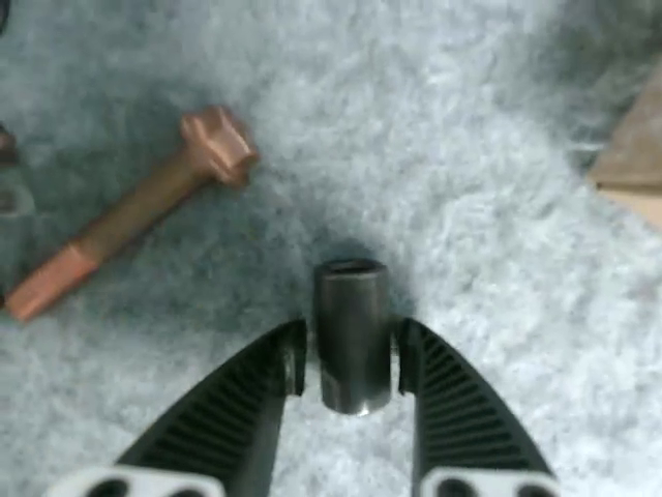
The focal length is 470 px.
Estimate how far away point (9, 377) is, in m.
0.12
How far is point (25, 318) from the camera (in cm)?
11.0
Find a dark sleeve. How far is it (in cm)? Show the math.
Position in the image: (352, 304)
Edge pixels: (316, 341), (394, 331)
Apparent size = sqrt((394 - 316)**2 + (341 - 331)**2) = 79 px
True size ~ 1.8 cm
Distance = focal length * true size / apparent size = 470 * 1.8 / 79 = 10.7 cm
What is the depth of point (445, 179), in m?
0.11
